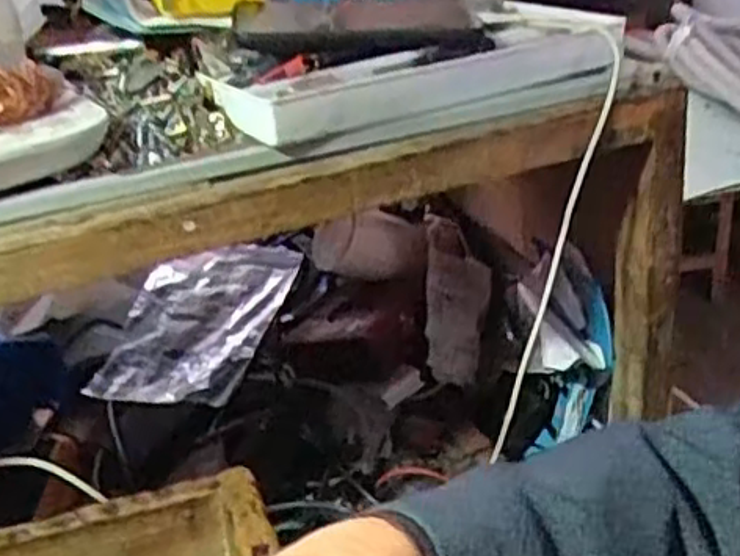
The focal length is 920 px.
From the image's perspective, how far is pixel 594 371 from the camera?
77.2 centimetres

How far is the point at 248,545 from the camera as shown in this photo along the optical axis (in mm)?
412

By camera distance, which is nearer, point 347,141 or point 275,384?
point 347,141

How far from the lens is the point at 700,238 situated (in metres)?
1.792

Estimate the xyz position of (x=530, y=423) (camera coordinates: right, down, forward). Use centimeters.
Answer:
(14.4, 13.1, 81.5)

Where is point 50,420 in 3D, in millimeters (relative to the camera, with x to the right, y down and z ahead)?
(-285, 128, 830)

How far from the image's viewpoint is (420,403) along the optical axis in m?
0.829

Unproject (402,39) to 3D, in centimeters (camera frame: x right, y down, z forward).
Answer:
(2.1, -15.1, 59.3)

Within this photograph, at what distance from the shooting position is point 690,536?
0.319m

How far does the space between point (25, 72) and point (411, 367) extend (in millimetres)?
418

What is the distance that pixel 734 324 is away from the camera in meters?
1.828

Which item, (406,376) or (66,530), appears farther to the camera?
(406,376)

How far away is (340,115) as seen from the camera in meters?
0.540

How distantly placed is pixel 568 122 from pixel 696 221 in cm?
129.3

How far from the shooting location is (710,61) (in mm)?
2067

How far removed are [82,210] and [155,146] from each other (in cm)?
6.7

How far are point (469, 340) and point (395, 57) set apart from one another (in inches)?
13.25

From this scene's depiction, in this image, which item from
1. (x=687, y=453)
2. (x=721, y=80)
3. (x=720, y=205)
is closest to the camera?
(x=687, y=453)

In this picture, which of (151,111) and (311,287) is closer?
(151,111)

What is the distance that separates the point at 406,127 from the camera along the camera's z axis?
55.7cm

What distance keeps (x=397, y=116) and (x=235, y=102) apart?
0.096 meters

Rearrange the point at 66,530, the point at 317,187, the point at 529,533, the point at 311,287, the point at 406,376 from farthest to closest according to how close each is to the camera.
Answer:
the point at 311,287 → the point at 406,376 → the point at 317,187 → the point at 66,530 → the point at 529,533

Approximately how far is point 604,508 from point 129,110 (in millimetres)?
391
